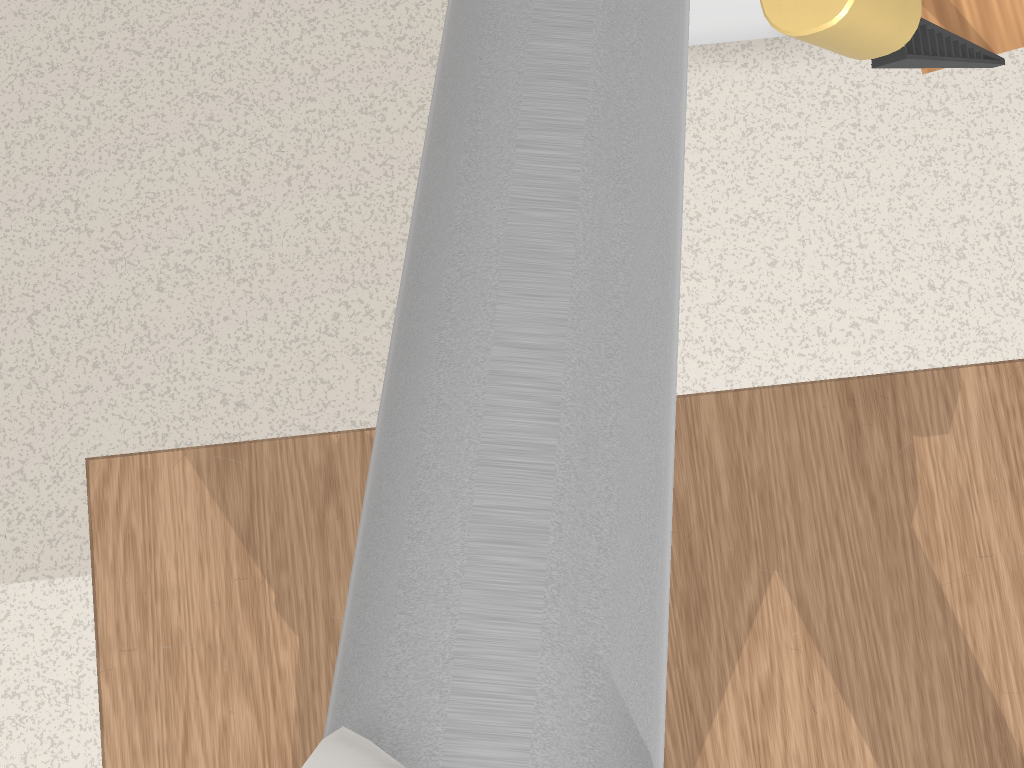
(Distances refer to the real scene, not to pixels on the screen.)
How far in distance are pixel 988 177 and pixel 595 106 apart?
1.702 m

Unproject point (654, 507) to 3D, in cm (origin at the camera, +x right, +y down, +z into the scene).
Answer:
(2.6, 2.2, 35.3)

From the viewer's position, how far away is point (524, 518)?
33.2cm

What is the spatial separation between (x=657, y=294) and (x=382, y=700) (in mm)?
112

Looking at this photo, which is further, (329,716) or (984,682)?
(984,682)

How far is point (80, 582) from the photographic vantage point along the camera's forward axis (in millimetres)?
1912

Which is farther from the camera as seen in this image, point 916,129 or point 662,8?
point 916,129

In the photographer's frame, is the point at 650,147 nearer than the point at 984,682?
Yes

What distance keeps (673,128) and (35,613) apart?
1588mm

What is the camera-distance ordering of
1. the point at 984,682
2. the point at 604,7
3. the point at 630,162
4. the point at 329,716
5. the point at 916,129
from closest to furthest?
the point at 329,716 → the point at 630,162 → the point at 604,7 → the point at 984,682 → the point at 916,129

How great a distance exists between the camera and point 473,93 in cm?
41.4

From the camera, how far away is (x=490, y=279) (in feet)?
1.219

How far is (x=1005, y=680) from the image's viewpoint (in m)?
0.976

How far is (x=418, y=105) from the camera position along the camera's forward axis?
2047 millimetres

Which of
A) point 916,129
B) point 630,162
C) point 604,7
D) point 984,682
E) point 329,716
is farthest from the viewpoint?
point 916,129

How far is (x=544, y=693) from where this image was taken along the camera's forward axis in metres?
0.310

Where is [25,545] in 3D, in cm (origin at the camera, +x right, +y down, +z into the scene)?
(-48.0, 15.9, 192.1)

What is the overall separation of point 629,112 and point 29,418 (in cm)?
162.9

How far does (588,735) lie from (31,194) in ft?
5.908

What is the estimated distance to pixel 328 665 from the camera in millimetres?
975

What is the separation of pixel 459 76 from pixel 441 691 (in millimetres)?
164

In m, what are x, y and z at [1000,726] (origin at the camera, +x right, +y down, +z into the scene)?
(0.243, 0.171, 0.970)

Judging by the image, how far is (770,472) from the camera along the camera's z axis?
100.3 centimetres
